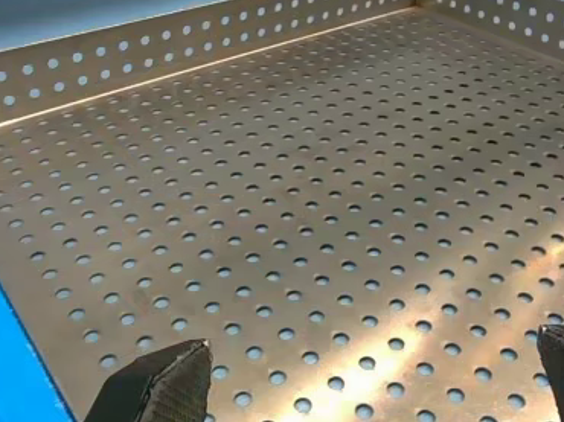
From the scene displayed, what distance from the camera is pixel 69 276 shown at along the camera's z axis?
266mm

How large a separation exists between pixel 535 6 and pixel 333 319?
0.338 meters

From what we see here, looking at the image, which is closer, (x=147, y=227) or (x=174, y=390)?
(x=174, y=390)

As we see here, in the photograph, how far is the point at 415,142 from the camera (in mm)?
355

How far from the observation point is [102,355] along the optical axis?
0.751 ft

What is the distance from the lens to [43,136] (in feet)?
1.195

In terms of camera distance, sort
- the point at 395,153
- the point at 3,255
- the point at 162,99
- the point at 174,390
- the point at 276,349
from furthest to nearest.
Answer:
1. the point at 162,99
2. the point at 395,153
3. the point at 3,255
4. the point at 276,349
5. the point at 174,390

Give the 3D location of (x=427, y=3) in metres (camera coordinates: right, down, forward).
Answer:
(0.127, -0.180, 0.532)

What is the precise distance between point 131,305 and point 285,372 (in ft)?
0.242

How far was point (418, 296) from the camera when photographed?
0.252 m

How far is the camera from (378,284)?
0.259 metres

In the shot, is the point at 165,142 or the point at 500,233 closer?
the point at 500,233

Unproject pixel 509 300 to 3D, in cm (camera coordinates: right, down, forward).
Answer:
(9.8, 3.9, 25.0)

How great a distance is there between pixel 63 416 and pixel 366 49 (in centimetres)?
38.7

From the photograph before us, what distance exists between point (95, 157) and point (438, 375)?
22.5cm

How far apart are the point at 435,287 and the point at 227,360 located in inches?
3.76

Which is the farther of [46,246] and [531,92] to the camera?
[531,92]

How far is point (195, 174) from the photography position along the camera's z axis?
1.094ft

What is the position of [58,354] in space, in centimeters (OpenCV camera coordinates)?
(-8.5, 5.5, 23.0)

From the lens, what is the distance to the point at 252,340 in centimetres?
23.3

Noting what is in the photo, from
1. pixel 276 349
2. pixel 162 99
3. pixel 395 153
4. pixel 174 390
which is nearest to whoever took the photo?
pixel 174 390

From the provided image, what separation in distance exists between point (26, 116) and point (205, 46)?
13.0cm

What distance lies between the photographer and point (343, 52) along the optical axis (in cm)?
46.0
